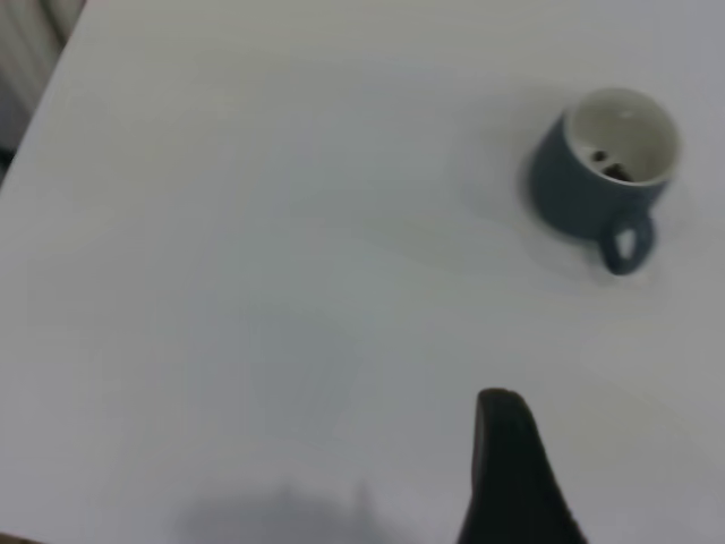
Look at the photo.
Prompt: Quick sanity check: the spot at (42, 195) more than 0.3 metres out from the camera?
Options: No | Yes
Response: Yes

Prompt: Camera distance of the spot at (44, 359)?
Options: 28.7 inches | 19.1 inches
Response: 19.1 inches

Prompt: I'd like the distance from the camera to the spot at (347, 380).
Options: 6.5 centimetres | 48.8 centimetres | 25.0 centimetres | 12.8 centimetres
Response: 48.8 centimetres

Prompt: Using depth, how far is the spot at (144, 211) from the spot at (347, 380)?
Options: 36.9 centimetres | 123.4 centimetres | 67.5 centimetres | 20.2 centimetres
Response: 20.2 centimetres

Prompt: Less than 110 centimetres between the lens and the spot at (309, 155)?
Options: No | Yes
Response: Yes

